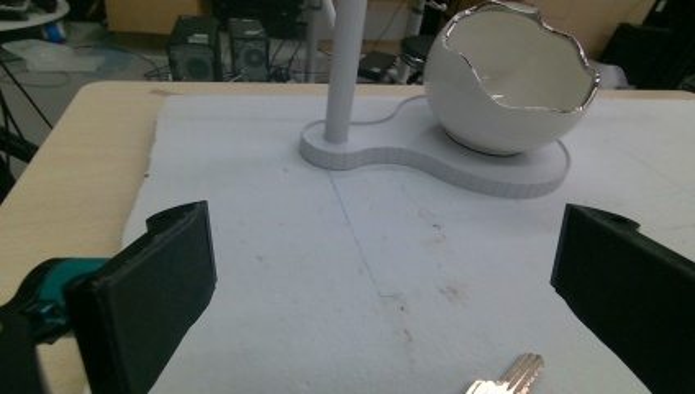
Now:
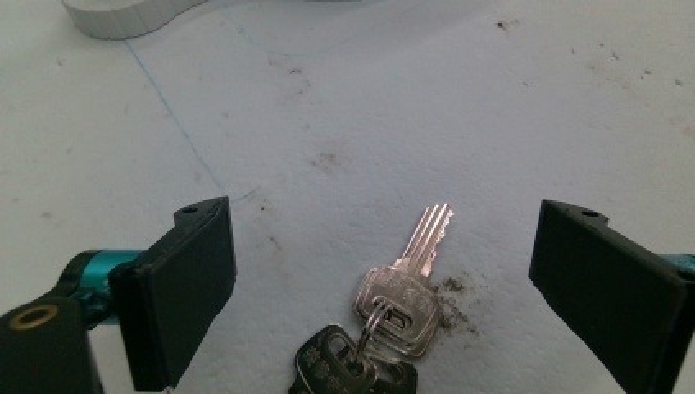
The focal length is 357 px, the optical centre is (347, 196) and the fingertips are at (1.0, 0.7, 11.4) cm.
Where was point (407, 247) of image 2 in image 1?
[505, 376]
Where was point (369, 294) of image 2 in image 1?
out of view
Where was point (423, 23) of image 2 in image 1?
[531, 225]
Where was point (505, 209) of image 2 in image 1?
[586, 379]
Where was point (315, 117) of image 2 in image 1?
[446, 261]
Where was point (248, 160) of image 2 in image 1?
[396, 272]
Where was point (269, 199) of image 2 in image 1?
[407, 304]
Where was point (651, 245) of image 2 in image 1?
out of view
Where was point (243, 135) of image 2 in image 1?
[395, 255]
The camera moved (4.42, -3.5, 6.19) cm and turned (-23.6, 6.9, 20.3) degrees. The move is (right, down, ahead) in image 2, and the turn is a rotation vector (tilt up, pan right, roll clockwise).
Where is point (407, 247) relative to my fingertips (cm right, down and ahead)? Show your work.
Match in image 1: (505, 376)
Lens distortion: small
Without the rotation = (505, 376) rotated by (23.6, -6.9, -20.3) degrees = (468, 165)
Parallax in y = 165 − 247 = -82 px
Pixels from centre = 165 − 196 = -31 px
Depth = (focal length × move down − pixels from centre × move ahead) / parallax = (357 × (-3.5) − (-31) × 6.19) / (-82) = (-1249.5 − (-191.89)) / (-82) = -1057.61 / (-82) = 12.9 cm
Right of the camera = (x − centre x) × depth / focal length = (407 − 347) × 12.9 / 357 = 2.2 cm
Down from the camera = (y − centre y) × depth / focal length = (247 − 196) × 12.9 / 357 = 1.8 cm
Offset = (right, down, depth) − fingertips = (2.2, 1.8, 12.9) − (1.0, 0.7, 11.4) = (1.2, 1.1, 1.5) cm
Between the fingers? maybe
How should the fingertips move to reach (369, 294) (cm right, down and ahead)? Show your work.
Match in image 1: out of view, so can't triangulate
Depth by eye ≈ 11.9 cm
Right of the camera = (x − centre x) × depth / focal length = (369 − 347) × 11.9 / 357 = 0.7 cm
Down from the camera = (y − centre y) × depth / focal length = (294 − 196) × 11.9 / 357 = 3.3 cm
Offset = (right, down, depth) − fingertips = (0.7, 3.3, 11.9) − (1.0, 0.7, 11.4) = (-0.3, 2.6, 0.5) cm
Between the fingers? no
